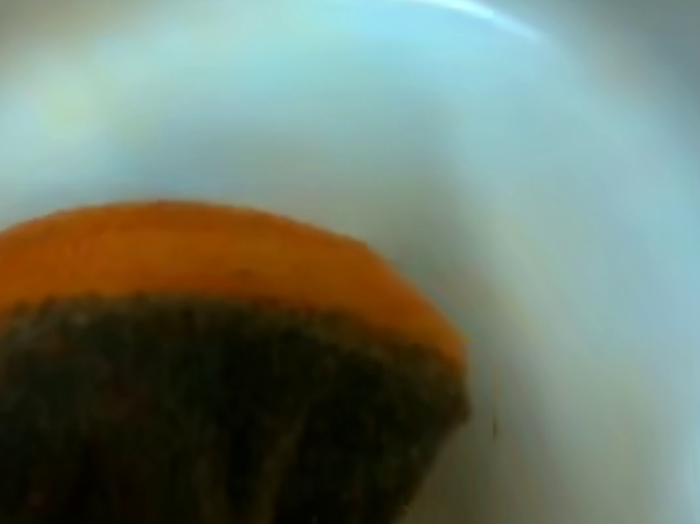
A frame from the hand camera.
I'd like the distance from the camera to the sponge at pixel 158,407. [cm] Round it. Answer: 7
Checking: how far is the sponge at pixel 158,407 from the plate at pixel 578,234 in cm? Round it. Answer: 7
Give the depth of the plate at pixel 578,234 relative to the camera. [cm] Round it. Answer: 13
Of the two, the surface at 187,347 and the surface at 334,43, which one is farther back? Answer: surface at 334,43
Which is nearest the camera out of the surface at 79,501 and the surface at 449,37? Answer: surface at 79,501
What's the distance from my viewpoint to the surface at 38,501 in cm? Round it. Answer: 7
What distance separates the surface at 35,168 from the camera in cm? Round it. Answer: 9
